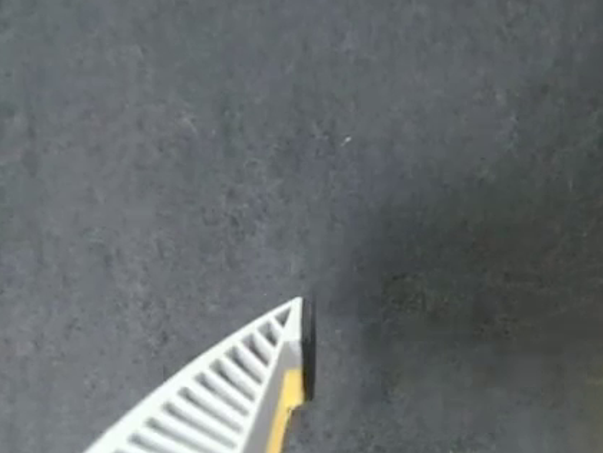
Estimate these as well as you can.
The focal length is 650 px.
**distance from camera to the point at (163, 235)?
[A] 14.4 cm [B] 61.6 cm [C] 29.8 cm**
[A]

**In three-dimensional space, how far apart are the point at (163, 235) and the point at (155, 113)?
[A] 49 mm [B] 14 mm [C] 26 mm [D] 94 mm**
[C]

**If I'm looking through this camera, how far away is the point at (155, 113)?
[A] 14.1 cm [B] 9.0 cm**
[A]

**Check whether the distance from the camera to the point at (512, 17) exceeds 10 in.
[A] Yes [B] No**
[B]

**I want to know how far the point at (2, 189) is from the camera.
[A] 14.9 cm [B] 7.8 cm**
[A]

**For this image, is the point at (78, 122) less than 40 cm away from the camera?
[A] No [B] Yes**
[B]

